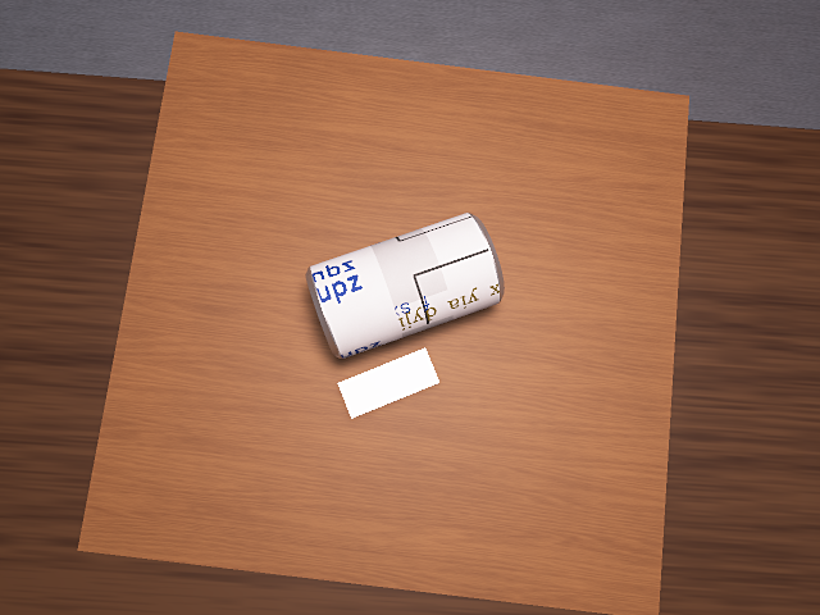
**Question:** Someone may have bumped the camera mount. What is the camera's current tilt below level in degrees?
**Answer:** Around 81°

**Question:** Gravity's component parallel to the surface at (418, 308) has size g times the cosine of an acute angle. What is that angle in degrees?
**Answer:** Around 49°

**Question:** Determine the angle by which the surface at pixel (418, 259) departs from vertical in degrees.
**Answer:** Around 77°

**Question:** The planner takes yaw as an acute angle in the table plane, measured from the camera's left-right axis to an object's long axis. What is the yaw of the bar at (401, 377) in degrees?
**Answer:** Around 22°

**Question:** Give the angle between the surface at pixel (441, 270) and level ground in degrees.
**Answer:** Around 8°

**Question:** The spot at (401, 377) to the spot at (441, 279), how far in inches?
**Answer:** Around 3 inches

